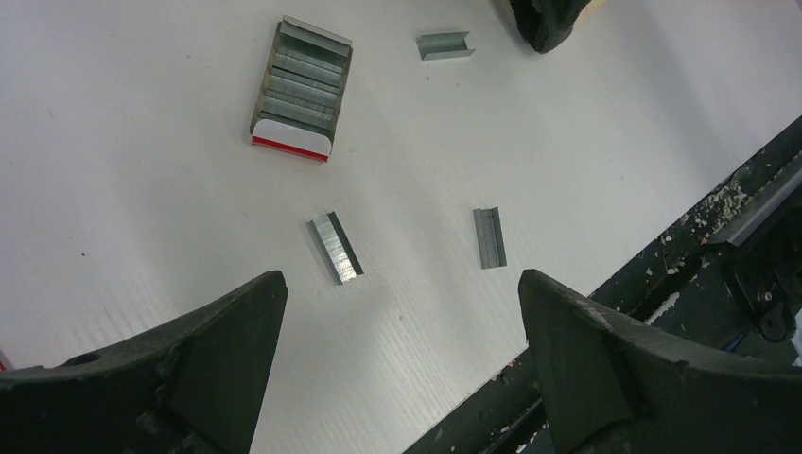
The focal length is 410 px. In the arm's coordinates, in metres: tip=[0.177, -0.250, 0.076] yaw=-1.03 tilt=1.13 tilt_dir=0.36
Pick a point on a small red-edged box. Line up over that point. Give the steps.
Small red-edged box: at (299, 99)
Where the gripper would land: (356, 291)
Gap right in the image ≈ -0.035 m
Gap up in the image ≈ 0.097 m
Image right, in the arm's axes = (cos(yaw), sin(yaw)) = (cos(-1.03), sin(-1.03)) = (0.515, -0.857)
Image up, in the arm's axes = (-sin(yaw), cos(yaw)) = (0.857, 0.515)
Move = gap right × image right + gap up × image up = -0.035 × (0.515, -0.857) + 0.097 × (0.857, 0.515) = (0.065, 0.080) m
Goal = tip + move = (0.177, -0.250) + (0.065, 0.080) = (0.242, -0.170) m
Distance to move = √(0.065² + 0.080²) = 0.103 m
Lined up to begin with (within 0.02 m)? 0.103 ≥ 0.02, so no
